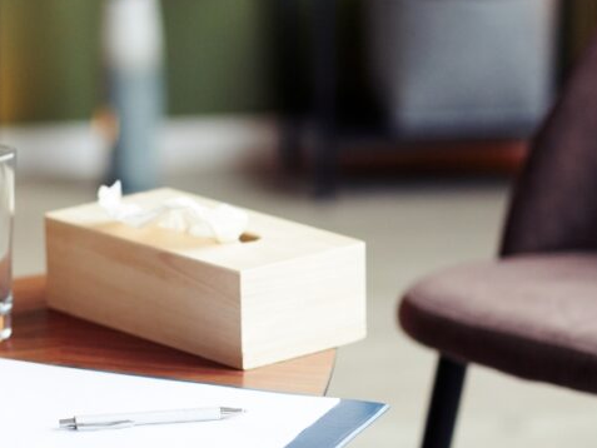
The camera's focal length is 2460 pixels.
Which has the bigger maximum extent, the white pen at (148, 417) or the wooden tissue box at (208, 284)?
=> The wooden tissue box
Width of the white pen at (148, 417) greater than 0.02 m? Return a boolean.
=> False
